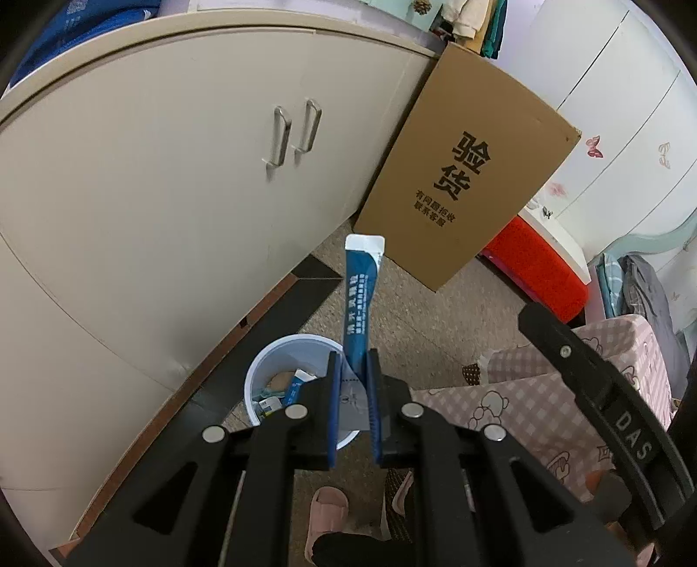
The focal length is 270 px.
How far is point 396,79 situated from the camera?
473mm

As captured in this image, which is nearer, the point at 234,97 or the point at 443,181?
the point at 234,97

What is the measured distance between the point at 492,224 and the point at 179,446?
1146 mm

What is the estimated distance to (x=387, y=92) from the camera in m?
0.498

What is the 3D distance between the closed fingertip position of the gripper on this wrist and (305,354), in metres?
0.498

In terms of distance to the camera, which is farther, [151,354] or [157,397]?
[157,397]

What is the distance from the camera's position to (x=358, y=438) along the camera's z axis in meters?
0.703

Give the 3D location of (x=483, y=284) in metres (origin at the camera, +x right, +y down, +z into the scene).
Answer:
(0.659, -0.035, 1.215)

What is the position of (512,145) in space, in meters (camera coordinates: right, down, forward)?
(0.444, -0.398, 0.555)

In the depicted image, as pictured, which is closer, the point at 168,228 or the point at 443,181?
the point at 168,228

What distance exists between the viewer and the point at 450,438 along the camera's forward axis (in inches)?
2.42

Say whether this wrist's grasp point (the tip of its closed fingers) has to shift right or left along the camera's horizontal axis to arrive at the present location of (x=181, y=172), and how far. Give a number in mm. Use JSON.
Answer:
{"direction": "left", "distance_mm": 182}

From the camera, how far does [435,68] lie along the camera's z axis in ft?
1.675

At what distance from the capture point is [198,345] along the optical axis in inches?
21.11

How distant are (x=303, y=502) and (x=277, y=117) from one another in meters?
0.854

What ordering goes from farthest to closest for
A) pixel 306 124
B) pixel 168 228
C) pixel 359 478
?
1. pixel 359 478
2. pixel 306 124
3. pixel 168 228

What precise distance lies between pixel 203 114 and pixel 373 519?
95.7cm

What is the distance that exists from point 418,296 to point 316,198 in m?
0.603

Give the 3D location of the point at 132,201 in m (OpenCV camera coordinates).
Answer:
(-0.215, -0.088, 0.189)

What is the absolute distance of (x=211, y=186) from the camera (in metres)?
0.287

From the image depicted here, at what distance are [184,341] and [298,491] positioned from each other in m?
0.497

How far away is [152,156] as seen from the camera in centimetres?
17.7

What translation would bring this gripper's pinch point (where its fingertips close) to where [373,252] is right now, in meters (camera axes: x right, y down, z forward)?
(0.013, -0.056, 0.019)

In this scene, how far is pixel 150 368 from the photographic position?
385 mm

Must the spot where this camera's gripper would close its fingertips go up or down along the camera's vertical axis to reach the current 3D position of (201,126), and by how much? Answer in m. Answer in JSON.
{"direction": "up", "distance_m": 0.204}

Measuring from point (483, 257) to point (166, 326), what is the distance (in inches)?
55.76

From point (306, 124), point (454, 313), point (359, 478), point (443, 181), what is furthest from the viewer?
point (454, 313)
